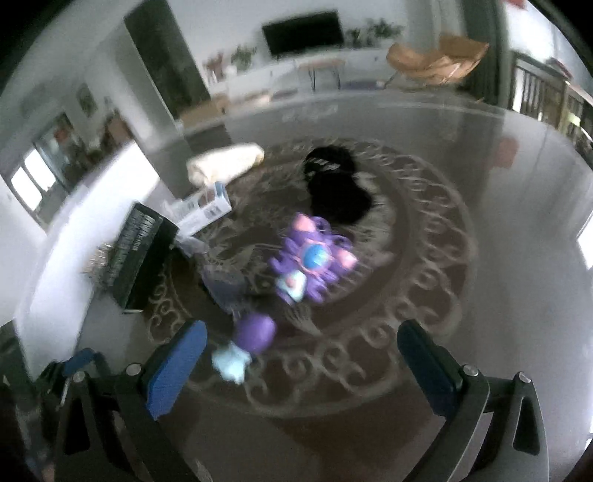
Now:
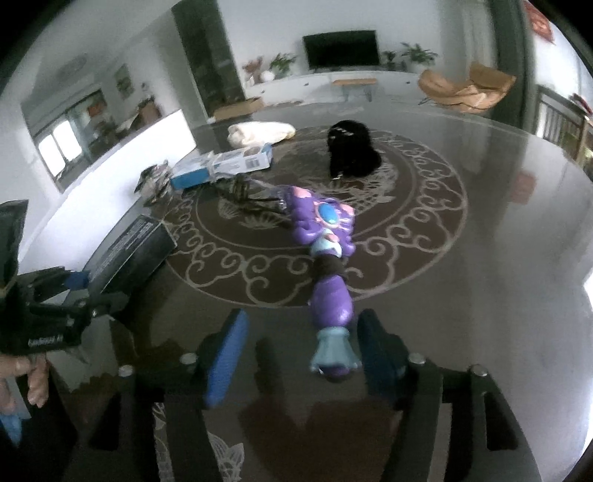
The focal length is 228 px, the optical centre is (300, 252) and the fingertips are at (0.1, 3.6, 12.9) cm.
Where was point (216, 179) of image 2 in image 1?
[180, 244]
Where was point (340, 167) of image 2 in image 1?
[324, 216]
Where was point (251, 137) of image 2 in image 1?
[214, 174]
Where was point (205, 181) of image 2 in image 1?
[171, 247]
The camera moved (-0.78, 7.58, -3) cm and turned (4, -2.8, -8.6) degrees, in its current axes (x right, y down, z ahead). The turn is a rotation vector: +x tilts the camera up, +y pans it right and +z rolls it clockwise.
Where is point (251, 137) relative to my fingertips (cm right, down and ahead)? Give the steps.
Same point in image 1: (214, 174)
Lens distortion: too large to triangulate
Depth by eye ≈ 29.2 cm
Right of the camera ≈ -7.1 cm
Down from the camera ≈ -16.4 cm
Offset = (right, down, depth) - fingertips = (-7.1, -16.4, 29.2) - (0.1, 3.6, 12.9) = (-7.2, -20.0, 16.3) cm
Is that point where the fingertips would close? no
